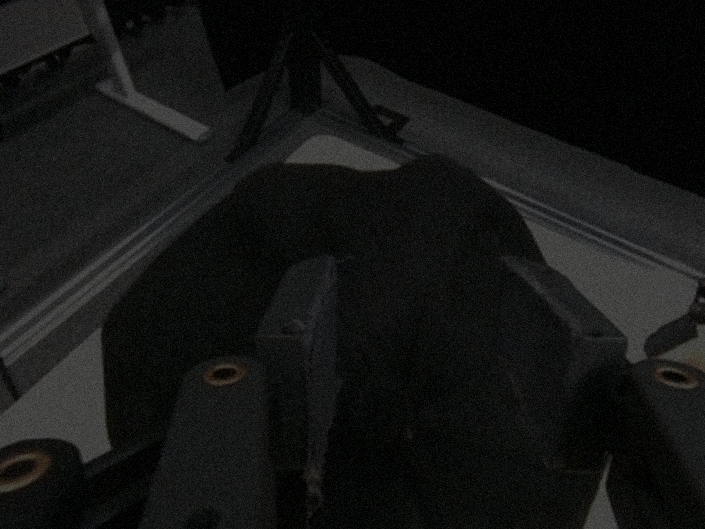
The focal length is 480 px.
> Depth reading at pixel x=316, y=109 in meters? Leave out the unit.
1.71
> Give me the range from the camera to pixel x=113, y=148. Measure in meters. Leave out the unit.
1.55
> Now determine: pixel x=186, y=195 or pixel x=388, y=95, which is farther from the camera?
pixel x=388, y=95
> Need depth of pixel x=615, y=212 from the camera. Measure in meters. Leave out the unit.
1.42
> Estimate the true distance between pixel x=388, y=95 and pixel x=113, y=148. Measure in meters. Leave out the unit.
0.95
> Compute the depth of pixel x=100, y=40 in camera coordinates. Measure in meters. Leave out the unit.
1.51
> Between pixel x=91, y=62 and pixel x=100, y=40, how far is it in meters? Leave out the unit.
0.40
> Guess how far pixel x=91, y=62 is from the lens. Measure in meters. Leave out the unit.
1.85
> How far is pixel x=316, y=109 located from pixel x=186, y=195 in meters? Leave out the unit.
0.57
